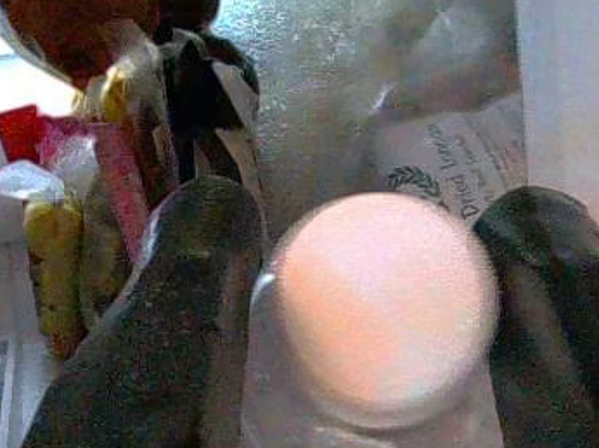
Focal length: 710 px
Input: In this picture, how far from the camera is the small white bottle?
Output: 9 cm
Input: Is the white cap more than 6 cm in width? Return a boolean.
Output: false
